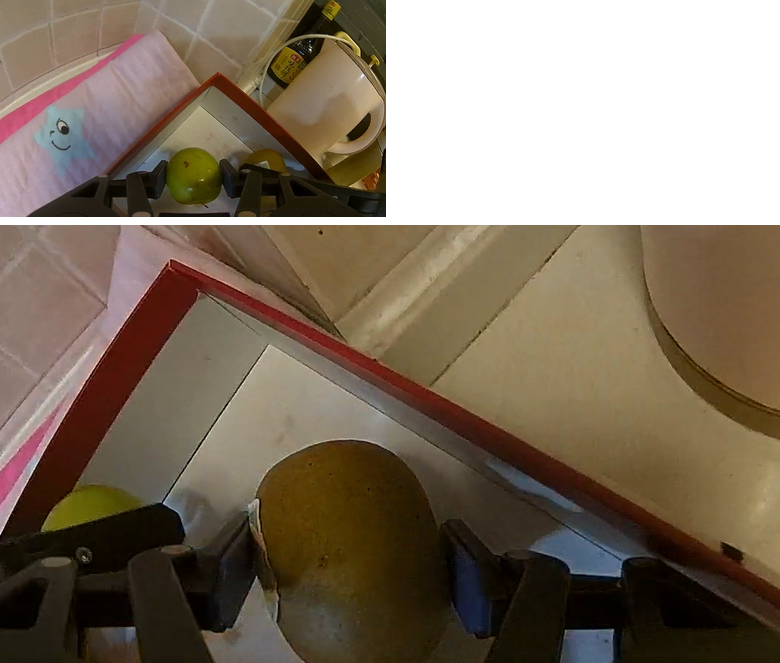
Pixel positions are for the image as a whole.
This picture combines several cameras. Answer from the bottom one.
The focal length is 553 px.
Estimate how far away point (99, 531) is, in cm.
14.1
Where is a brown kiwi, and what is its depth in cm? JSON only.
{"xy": [349, 558], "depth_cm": 11.0}
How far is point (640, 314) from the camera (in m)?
0.238
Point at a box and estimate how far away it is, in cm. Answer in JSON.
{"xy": [349, 352], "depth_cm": 13.7}
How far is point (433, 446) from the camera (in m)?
0.183
